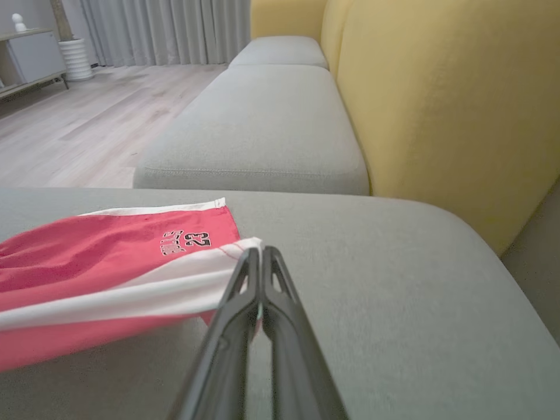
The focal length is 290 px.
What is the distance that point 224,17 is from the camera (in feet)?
10.469

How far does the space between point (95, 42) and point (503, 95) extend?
4215mm

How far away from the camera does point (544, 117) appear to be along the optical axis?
488mm

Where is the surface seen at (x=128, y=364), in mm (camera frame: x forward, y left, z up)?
(244, 140, -144)

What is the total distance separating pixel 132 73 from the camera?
10.044 feet

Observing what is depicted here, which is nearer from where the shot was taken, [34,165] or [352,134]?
[352,134]

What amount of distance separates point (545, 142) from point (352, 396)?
1.793 feet

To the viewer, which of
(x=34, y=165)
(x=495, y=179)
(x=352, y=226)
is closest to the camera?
(x=352, y=226)

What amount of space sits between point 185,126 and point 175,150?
0.438 ft

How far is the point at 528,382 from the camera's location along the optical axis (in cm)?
26.1

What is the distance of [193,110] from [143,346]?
0.794m

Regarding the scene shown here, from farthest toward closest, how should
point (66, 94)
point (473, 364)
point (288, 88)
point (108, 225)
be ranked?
point (66, 94) → point (288, 88) → point (108, 225) → point (473, 364)

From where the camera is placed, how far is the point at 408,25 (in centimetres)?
59.5

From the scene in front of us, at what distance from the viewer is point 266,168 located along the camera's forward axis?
2.142ft

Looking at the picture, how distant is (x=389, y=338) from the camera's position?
28.4cm

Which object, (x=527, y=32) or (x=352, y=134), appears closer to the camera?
(x=527, y=32)

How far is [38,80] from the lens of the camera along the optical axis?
225.3cm

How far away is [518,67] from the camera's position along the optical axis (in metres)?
0.456

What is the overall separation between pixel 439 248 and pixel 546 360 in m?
0.165

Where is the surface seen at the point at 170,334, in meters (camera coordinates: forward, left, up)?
(0.268, 0.109, -0.123)

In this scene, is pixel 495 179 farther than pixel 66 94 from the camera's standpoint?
No

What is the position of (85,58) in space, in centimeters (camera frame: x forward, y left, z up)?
(283.0, 196.5, 154.3)

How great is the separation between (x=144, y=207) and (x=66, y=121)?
2.012 metres
